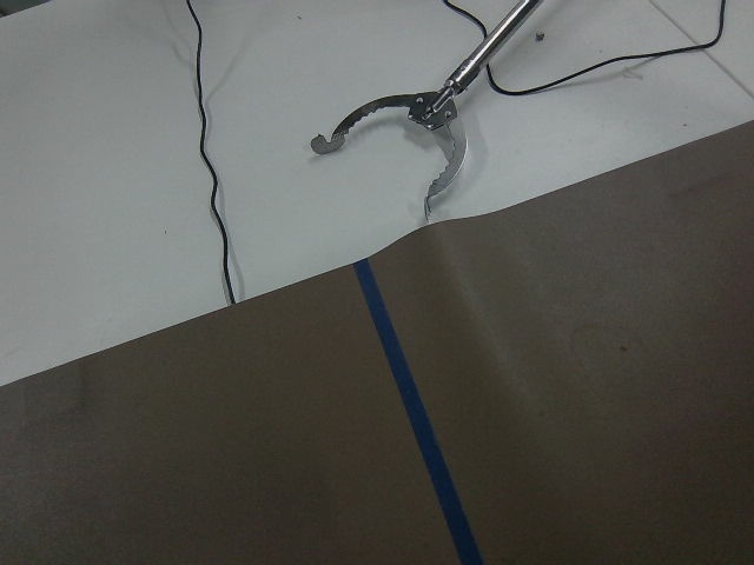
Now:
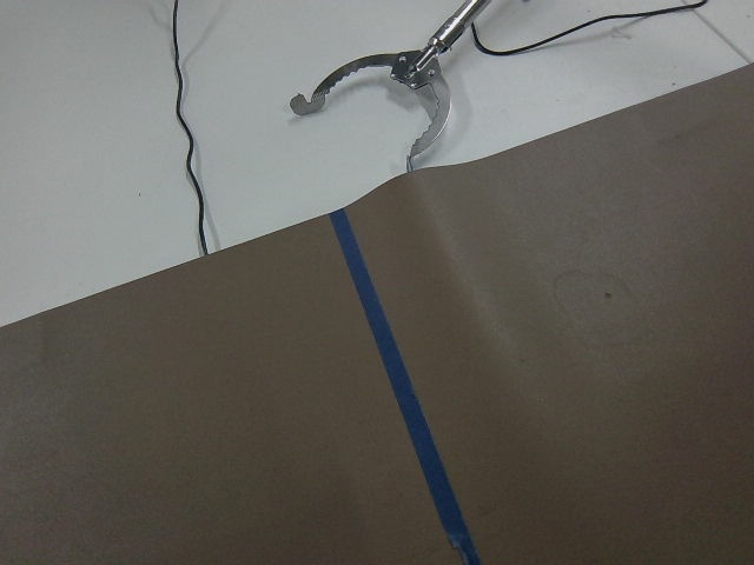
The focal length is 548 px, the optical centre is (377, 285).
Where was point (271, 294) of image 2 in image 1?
[298, 344]
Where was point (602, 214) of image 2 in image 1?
[617, 268]
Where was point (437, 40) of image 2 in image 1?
[453, 82]
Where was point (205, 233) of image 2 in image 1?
[230, 271]
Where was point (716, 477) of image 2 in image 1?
[729, 532]
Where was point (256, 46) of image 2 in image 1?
[276, 85]
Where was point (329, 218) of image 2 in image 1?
[353, 268]
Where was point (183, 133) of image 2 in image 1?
[207, 171]
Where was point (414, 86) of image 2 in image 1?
[430, 127]
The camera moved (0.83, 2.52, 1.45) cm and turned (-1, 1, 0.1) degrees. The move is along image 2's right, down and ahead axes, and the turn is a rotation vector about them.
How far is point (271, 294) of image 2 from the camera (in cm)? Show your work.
Same point in image 1: (298, 344)
Lens distortion: small
With the camera's turn undone = (298, 344) rotated by (1, -1, -0.1) degrees = (288, 335)
Shift in y = 335 - 294 = 41 px
Pixels from centre = 335 - 285 = 50 px
Depth = (focal length · move down - pixels from centre · move ahead) / shift = (548 · 2.52 - 50 · 1.45) / 41 = (1380.96 - 72.5) / 41 = 1308.46 / 41 = 31.9 cm
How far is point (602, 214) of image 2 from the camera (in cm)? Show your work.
Same point in image 1: (617, 268)
Lens distortion: small
With the camera's turn undone = (617, 268) rotated by (1, -1, -0.1) degrees = (606, 258)
Shift in y = 258 - 214 = 44 px
Pixels from centre = 258 - 285 = -27 px
Depth = (focal length · move down - pixels from centre · move ahead) / shift = (548 · 2.52 - (-27) · 1.45) / 44 = (1380.96 - (-39.15)) / 44 = 1420.11 / 44 = 32.3 cm
